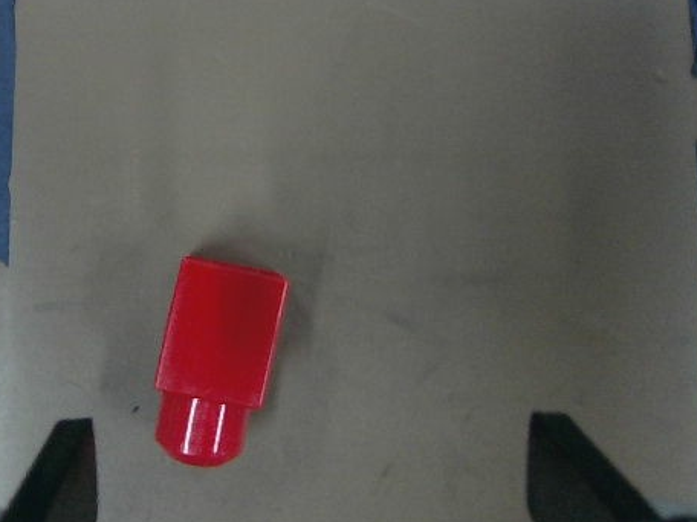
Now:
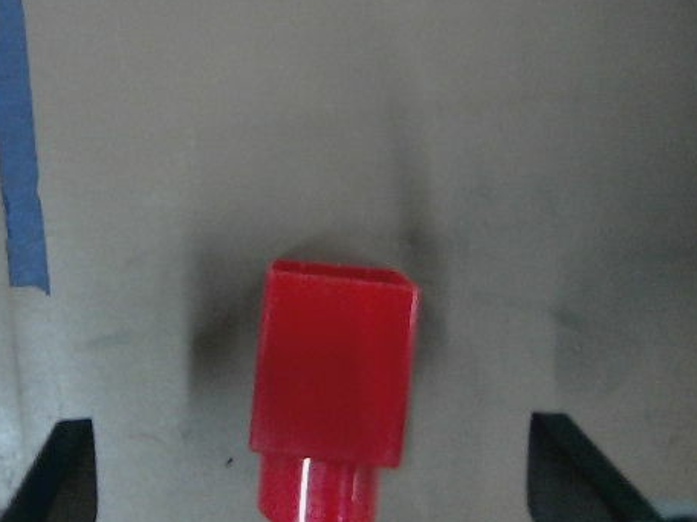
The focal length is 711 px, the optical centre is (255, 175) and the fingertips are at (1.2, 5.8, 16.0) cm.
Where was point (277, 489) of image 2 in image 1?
[171, 420]
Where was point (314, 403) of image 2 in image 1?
[205, 357]
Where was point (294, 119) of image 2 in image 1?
[215, 151]
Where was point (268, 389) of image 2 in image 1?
[172, 345]
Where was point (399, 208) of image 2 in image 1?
[286, 226]
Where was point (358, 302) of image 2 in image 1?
[245, 288]
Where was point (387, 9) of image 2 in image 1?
[294, 79]
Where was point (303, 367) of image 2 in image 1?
[200, 330]
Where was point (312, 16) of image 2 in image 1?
[238, 76]
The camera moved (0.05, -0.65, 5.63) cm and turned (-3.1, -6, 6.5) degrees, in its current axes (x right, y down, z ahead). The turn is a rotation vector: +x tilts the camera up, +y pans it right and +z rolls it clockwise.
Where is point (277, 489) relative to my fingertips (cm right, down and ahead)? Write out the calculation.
Same point in image 1: (171, 420)
Lens distortion: small
Corrected for the turn = (171, 420) rotated by (3.1, 6, -6.5) degrees = (272, 380)
Parallax in y = 380 − 489 = -109 px
Pixels from centre = 380 − 175 = 205 px
Depth = (focal length × move down − pixels from centre × move ahead) ÷ parallax = (711 × (-0.65) − 205 × 5.63) ÷ (-109) = (-462.15 − 1154.15) ÷ (-109) = -1616.3 ÷ (-109) = 14.8 cm
Right of the camera = (x − centre x) × depth ÷ focal length = (277 − 255) × 14.8 ÷ 711 = 0.5 cm
Down from the camera = (y − centre y) × depth ÷ focal length = (489 − 175) × 14.8 ÷ 711 = 6.5 cm
Offset = (right, down, depth) − fingertips = (0.5, 6.5, 14.8) − (1.2, 5.8, 16.0) = (-0.7, 0.7, -1.2) cm
Is that point where the fingertips would close? yes
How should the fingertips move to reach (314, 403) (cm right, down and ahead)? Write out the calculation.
Same point in image 1: (205, 357)
Lens distortion: small
Corrected for the turn = (205, 357) rotated by (3.1, 6, -6.5) degrees = (298, 317)
Parallax in y = 317 − 403 = -86 px
Pixels from centre = 317 − 175 = 142 px
Depth = (focal length × move down − pixels from centre × move ahead) ÷ parallax = (711 × (-0.65) − 142 × 5.63) ÷ (-86) = (-462.15 − 799.46) ÷ (-86) = -1261.61 ÷ (-86) = 14.7 cm
Right of the camera = (x − centre x) × depth ÷ focal length = (314 − 255) × 14.7 ÷ 711 = 1.2 cm
Down from the camera = (y − centre y) × depth ÷ focal length = (403 − 175) × 14.7 ÷ 711 = 4.7 cm
Offset = (right, down, depth) − fingertips = (1.2, 4.7, 14.7) − (1.2, 5.8, 16.0) = (0.0, -1.1, -1.3) cm
Is that point where the fingertips would close? maybe
